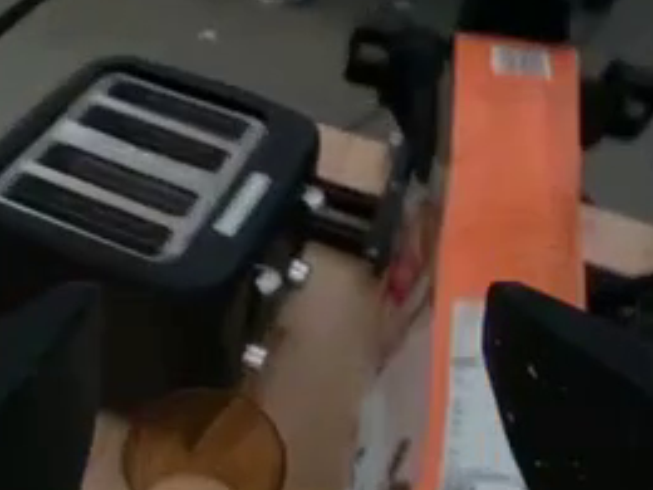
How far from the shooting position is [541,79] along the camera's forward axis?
0.42 metres

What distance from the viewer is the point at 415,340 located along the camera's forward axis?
345 mm

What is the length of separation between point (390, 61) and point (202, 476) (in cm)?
28.1

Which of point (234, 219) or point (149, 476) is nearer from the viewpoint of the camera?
point (149, 476)

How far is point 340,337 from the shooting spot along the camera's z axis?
2.382 ft

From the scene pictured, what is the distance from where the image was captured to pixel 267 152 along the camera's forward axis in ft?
2.07

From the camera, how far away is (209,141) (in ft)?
2.09

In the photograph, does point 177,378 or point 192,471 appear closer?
point 192,471

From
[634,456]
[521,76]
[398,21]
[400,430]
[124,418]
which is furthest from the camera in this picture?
[124,418]

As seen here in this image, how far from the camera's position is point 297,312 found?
737 mm

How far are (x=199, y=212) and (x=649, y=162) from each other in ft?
7.19

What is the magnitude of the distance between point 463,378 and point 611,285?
0.50 metres

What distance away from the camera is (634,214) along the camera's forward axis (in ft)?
7.54

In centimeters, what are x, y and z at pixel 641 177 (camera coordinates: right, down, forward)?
(88.9, -19.9, 242.2)

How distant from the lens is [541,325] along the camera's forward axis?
9.5cm

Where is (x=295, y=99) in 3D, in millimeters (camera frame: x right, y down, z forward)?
(-96, -424, 2346)

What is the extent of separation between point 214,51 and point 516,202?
2.21 meters

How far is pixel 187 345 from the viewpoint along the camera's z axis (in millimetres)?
552

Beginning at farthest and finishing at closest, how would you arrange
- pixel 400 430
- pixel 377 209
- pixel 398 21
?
1. pixel 377 209
2. pixel 398 21
3. pixel 400 430

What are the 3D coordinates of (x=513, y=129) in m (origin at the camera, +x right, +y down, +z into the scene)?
(0.086, -0.055, 0.389)

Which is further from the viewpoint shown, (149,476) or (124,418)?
(124,418)

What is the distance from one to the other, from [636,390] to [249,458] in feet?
1.40

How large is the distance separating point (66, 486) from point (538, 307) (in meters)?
0.06
